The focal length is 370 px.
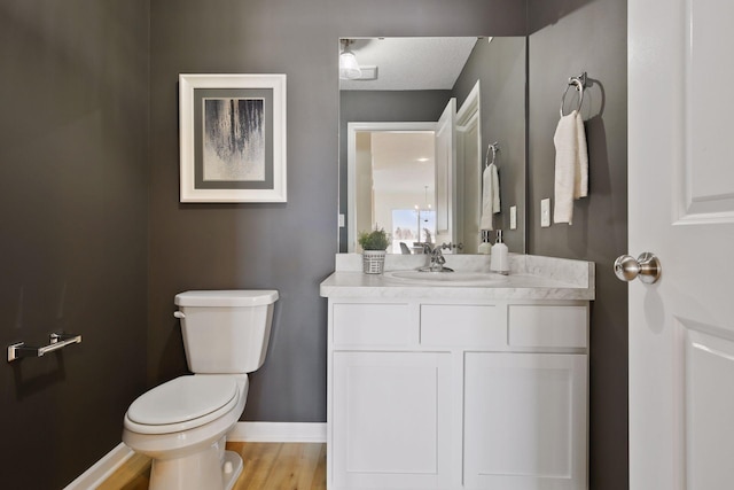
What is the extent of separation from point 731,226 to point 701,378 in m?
0.25

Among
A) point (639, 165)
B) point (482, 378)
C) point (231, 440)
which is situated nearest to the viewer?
point (639, 165)

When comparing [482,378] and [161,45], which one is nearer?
[482,378]

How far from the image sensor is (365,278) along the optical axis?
5.39ft

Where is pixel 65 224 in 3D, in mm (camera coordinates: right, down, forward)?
(-1123, -77, 1393)

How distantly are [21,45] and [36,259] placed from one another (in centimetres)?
70

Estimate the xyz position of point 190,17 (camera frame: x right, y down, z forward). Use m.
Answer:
(-0.90, -1.16, 1.91)

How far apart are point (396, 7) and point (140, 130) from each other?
143cm

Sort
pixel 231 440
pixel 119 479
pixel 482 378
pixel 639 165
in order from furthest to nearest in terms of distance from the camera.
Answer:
pixel 231 440 → pixel 119 479 → pixel 482 378 → pixel 639 165

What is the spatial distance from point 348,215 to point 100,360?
127cm

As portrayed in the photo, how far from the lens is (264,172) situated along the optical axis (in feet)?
6.24

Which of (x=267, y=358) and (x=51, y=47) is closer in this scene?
(x=51, y=47)

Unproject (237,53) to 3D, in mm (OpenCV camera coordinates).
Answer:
(-660, -980, 1910)

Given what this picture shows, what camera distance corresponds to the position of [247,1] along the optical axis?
1.90m

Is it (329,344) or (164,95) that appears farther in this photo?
(164,95)

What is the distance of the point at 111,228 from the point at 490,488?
1852mm

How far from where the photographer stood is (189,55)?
192 centimetres

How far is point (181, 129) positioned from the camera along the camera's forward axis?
6.22ft

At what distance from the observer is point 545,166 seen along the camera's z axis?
1639 millimetres

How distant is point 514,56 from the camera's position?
1.85 meters

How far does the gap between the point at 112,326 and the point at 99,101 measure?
0.97 m

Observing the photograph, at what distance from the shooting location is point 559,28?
152 centimetres

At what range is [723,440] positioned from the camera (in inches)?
22.5
